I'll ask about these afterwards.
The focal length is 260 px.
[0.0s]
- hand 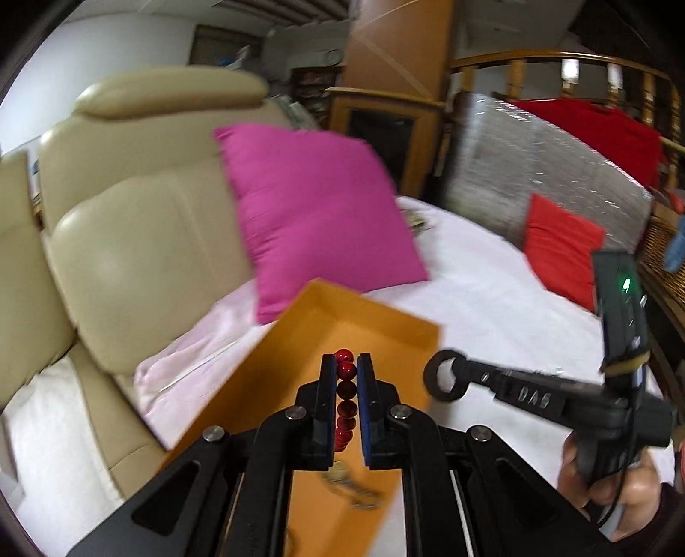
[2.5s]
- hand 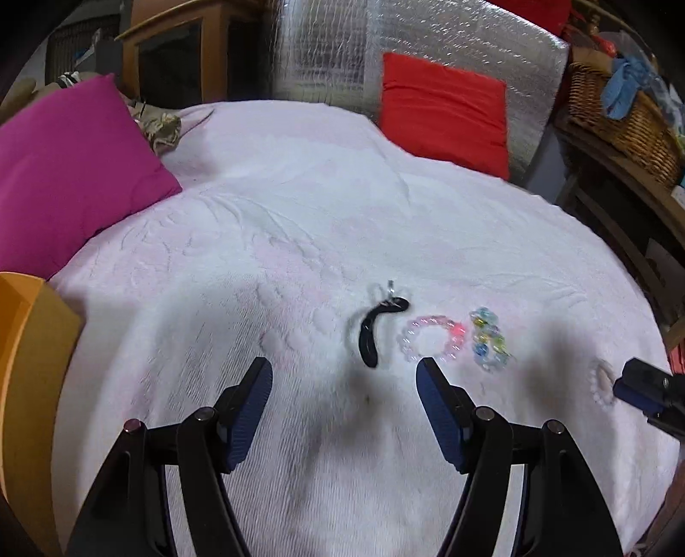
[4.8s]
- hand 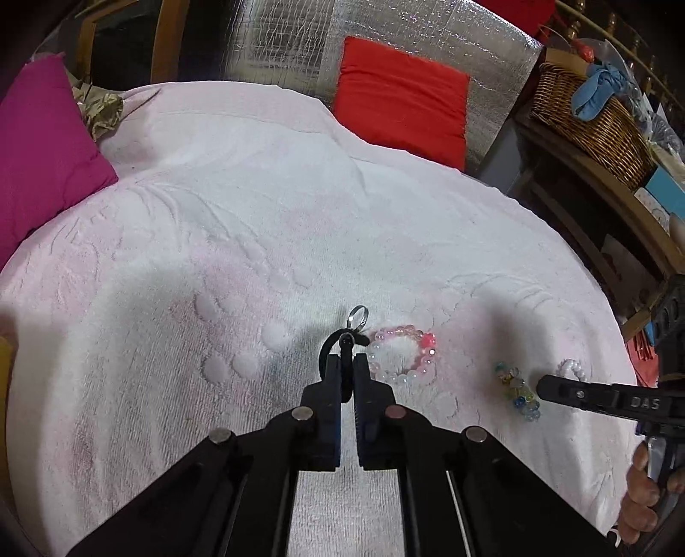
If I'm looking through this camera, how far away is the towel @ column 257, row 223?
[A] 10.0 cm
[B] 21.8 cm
B
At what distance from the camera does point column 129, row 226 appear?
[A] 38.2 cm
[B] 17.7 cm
B
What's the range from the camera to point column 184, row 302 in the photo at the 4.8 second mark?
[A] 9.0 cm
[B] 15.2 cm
B
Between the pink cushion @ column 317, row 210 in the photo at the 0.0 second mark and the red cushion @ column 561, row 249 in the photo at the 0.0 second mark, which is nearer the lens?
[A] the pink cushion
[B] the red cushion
A
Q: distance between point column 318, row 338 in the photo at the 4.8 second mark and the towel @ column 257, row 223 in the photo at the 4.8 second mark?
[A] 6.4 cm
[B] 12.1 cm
B
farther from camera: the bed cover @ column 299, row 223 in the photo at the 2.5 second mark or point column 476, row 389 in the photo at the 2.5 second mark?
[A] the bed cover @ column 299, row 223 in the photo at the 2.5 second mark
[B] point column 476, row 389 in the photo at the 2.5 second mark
A
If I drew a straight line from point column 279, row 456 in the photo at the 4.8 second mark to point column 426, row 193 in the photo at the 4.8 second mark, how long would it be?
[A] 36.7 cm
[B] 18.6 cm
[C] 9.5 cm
A
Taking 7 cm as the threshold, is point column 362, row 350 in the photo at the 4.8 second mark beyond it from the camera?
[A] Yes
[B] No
A
